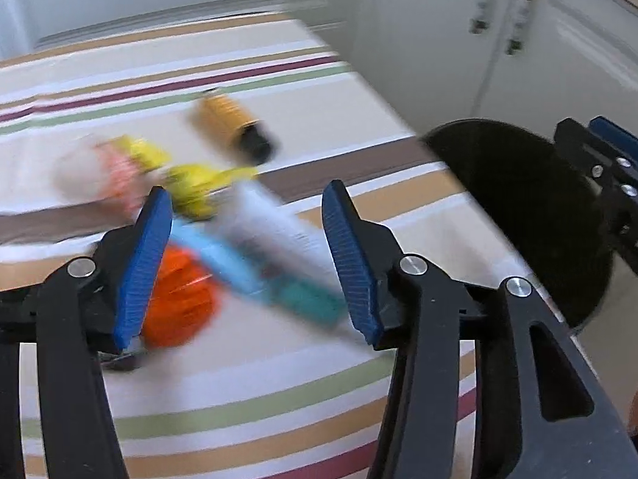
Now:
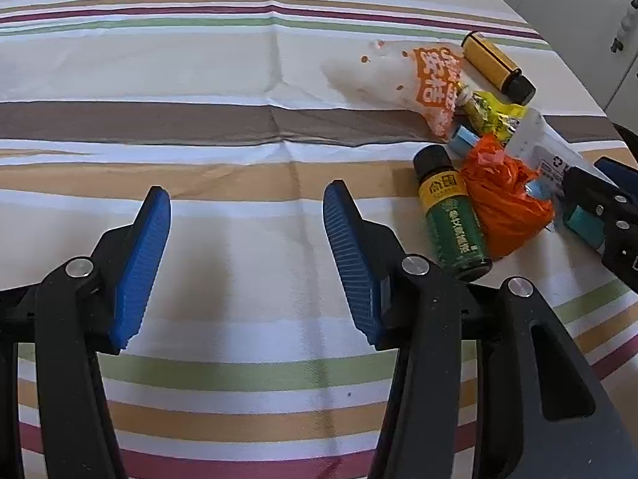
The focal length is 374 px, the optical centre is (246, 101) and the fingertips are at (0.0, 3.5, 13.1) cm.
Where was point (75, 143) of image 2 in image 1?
out of view
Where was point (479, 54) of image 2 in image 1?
[204, 116]
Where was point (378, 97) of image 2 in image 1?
[84, 192]
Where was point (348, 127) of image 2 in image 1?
[54, 224]
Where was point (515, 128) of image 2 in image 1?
[221, 200]
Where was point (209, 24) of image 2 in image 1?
out of view
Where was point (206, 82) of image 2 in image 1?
out of view
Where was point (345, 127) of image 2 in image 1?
[52, 225]
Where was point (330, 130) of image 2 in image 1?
[37, 230]
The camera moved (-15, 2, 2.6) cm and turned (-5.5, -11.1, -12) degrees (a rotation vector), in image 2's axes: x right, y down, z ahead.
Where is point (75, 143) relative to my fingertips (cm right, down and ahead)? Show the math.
Match in image 1: out of view, so can't triangulate
Estimated depth ≈ 19.3 cm
Right of the camera ≈ -9.6 cm
Down from the camera ≈ 2.4 cm
From the fingertips = (right, down, depth) − fingertips = (-9.6, 2.4, 19.3) − (0.0, 3.5, 13.1) = (-9.6, -1.1, 6.2) cm
Between the fingers? no
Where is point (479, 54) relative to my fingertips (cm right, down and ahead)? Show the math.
Match in image 1: (204, 116)
Lens distortion: too large to triangulate
Estimated depth ≈ 24.6 cm
Right of the camera ≈ 17.9 cm
Down from the camera ≈ -3.6 cm
From the fingertips = (right, down, depth) − fingertips = (17.9, -3.6, 24.6) − (0.0, 3.5, 13.1) = (17.9, -7.1, 11.5) cm
Between the fingers? no
